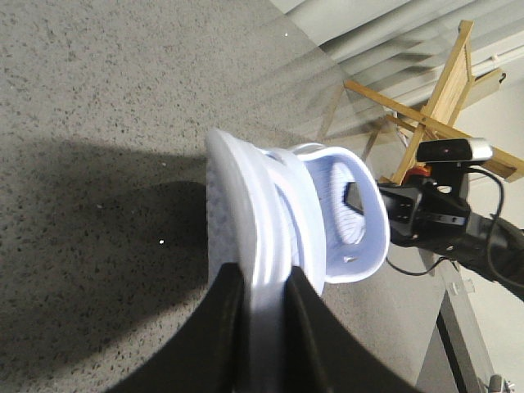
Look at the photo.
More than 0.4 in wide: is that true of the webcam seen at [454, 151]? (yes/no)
Yes
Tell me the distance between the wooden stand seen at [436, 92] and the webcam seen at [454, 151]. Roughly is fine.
Around 18 in
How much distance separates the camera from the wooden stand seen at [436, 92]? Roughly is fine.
Around 32 in
